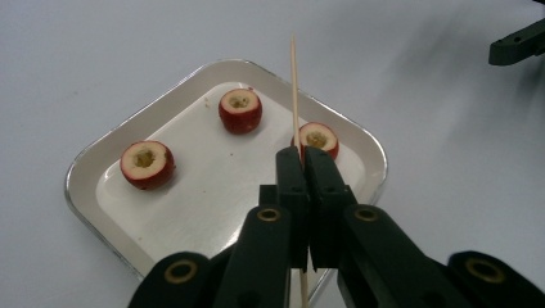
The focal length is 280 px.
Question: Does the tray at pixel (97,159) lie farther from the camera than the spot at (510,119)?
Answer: No.

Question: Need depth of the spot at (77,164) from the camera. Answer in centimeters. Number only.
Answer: 15.8

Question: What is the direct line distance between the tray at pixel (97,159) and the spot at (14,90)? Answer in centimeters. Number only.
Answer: 10.8

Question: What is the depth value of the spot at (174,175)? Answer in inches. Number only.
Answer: 6.9

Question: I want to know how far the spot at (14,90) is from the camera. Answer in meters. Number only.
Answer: 0.207

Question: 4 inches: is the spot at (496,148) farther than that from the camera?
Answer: Yes.

